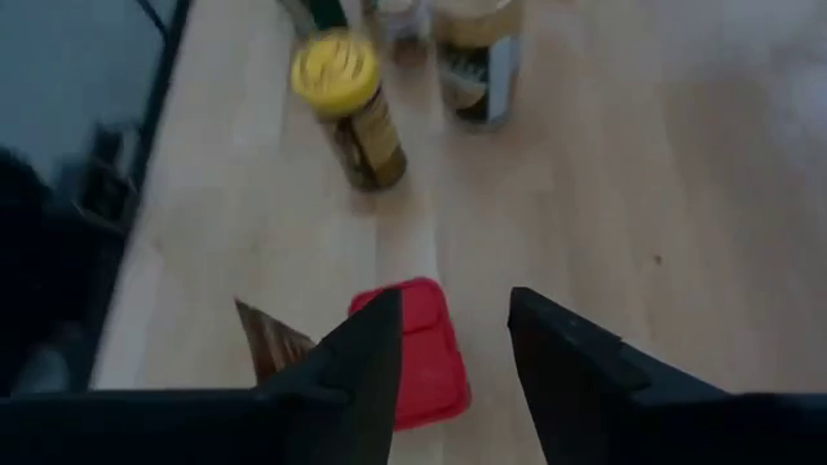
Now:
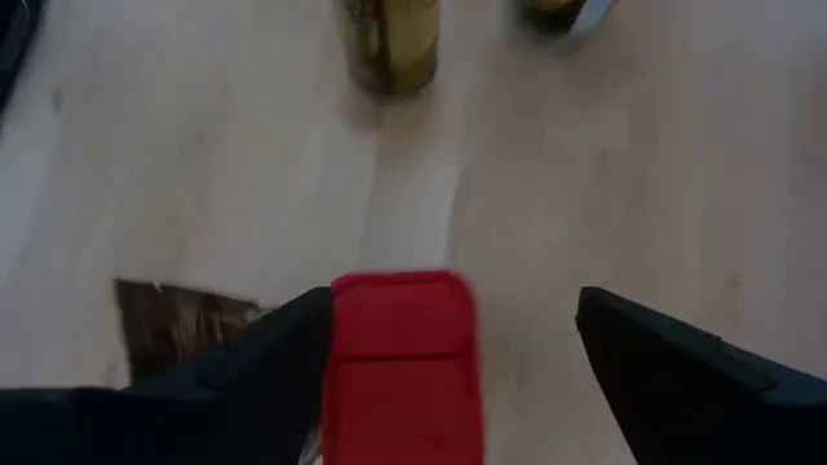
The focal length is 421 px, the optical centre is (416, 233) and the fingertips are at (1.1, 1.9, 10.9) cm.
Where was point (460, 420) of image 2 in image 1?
[445, 367]
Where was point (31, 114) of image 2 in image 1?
[142, 256]
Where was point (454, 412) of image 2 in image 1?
[440, 363]
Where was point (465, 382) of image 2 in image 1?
[444, 342]
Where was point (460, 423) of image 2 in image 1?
[446, 368]
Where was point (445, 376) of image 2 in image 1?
[432, 340]
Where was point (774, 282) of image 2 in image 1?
[688, 254]
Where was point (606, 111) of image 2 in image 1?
[532, 165]
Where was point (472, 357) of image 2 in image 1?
[445, 326]
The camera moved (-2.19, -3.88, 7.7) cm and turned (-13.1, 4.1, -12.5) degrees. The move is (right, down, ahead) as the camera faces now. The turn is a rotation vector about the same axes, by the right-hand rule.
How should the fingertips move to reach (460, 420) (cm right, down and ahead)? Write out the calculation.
Same point in image 1: (445, 367)
Lens distortion: small
With the camera's turn undone = (445, 367) rotated by (13.1, -4.1, 12.5) degrees = (396, 267)
Shift in y = 267 - 420 = -153 px
Pixels from centre = 267 - 233 = 34 px
Depth = (focal length * move down - pixels from centre * move ahead) / shift = (421 * (-3.88) - 34 * 7.7) / (-153) = (-1633.48 - 261.8) / (-153) = -1895.28 / (-153) = 12.4 cm
Right of the camera = (x - centre x) * depth / focal length = (460 - 416) * 12.4 / 421 = 1.3 cm
Down from the camera = (y - centre y) * depth / focal length = (420 - 233) * 12.4 / 421 = 5.5 cm
Offset = (right, down, depth) - fingertips = (1.3, 5.5, 12.4) - (1.1, 1.9, 10.9) = (0.2, 3.6, 1.5) cm
Between the fingers? no
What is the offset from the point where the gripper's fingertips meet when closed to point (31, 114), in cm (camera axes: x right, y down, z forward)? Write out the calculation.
Same point in image 1: (142, 256)
Lens distortion: small
With the camera's turn undone = (142, 256) rotated by (13.1, -4.1, 12.5) degrees = (100, 89)
Shift in x = 100 - 31 = 69 px
Pixels from centre = 100 - 416 = -316 px
Depth = (focal length * move right - pixels from centre * move ahead) / shift = (421 * (-2.19) - (-316) * 7.7) / 69 = (-921.99 - (-2433.2)) / 69 = 1511.21 / 69 = 21.9 cm
Right of the camera: about -20.3 cm
Down from the camera: about -6.3 cm
Offset = (right, down, depth) - fingertips = (-20.3, -6.3, 21.9) - (1.1, 1.9, 10.9) = (-21.4, -8.2, 11.0) cm
Between the fingers? no
